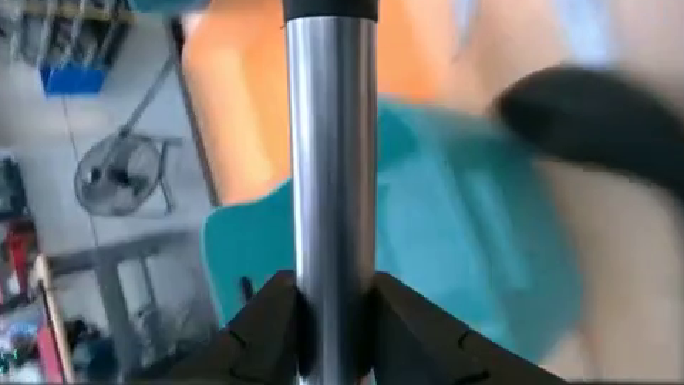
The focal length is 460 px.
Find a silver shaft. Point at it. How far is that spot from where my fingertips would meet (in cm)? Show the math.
Where the fingertips would meet: pixel (333, 297), depth ≈ 11.0 cm
Silver shaft: pixel (330, 40), depth ≈ 8.2 cm
Ahead = object depth - fingertip depth = 8.2 - 11.0 = -2.8 cm
Right of the fingertips ≈ -0.3 cm
Down from the fingertips ≈ -5.0 cm
Distance = √(ahead² + right² + down²) = √((-2.8)² + (-0.3)² + (-5.0)²) = 5.7 cm
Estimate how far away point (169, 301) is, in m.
3.057
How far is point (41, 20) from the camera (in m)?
2.796
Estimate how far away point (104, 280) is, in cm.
272.4
